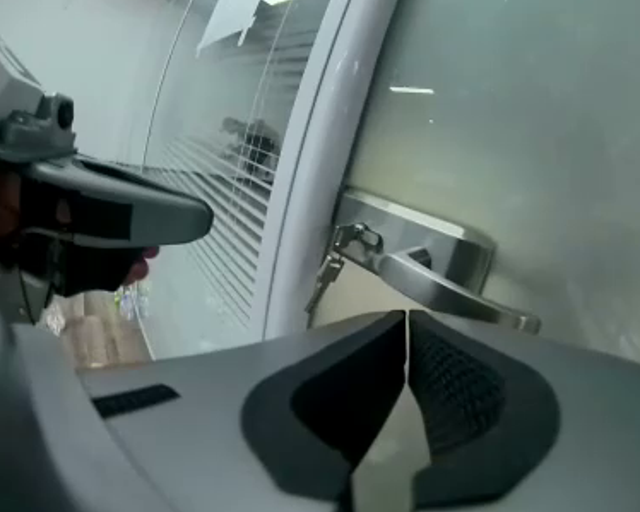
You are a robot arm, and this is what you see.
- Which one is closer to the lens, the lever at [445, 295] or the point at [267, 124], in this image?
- The lever at [445, 295], by the look of it.
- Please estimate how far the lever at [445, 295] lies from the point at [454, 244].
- 2.4 in or so.
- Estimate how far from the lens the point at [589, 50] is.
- Estimated at 3.5 in.
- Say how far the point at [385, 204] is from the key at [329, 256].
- Somewhere around 3.7 in.
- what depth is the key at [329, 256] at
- 12.1 in from the camera.
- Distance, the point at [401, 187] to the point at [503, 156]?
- Best guess: 4.2 in.
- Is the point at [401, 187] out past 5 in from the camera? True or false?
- true
